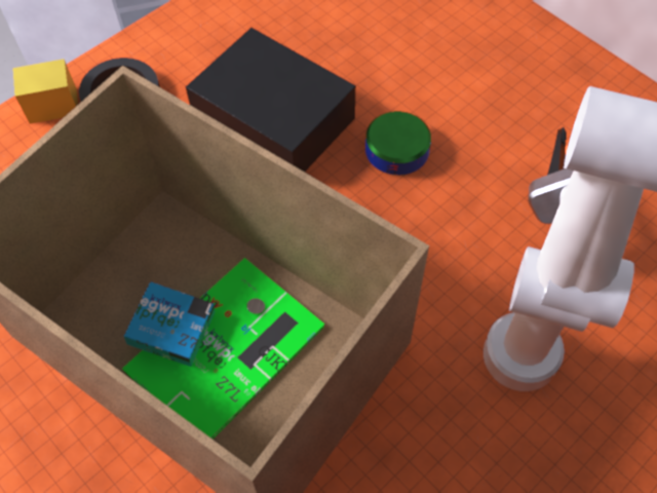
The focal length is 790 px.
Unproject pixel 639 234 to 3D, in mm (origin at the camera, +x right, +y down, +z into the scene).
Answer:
(387, -15, 983)

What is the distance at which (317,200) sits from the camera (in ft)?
2.547

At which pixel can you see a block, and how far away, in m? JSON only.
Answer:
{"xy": [45, 90], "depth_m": 1.038}

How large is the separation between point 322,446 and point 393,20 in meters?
0.667

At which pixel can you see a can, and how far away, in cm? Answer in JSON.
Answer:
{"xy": [397, 143], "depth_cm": 101.5}

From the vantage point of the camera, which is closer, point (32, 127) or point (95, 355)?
point (95, 355)

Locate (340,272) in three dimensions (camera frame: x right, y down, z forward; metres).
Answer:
(0.013, 0.029, 0.870)

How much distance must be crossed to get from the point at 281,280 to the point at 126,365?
20.2 centimetres

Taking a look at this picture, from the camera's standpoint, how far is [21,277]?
34.15 inches

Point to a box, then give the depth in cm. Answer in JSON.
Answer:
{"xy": [169, 324], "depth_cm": 88.0}

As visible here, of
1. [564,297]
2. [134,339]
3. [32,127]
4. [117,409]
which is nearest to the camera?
[564,297]

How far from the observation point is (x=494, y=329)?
88.2 centimetres

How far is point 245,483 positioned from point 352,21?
2.469ft

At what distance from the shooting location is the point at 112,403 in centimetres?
80.2

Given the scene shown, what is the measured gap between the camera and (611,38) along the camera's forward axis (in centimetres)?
112.3

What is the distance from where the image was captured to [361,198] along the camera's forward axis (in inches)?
39.95

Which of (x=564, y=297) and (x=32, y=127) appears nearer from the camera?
(x=564, y=297)

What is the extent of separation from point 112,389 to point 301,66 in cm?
50.9

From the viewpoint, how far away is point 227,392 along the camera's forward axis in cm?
87.2

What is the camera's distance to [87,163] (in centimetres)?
86.2
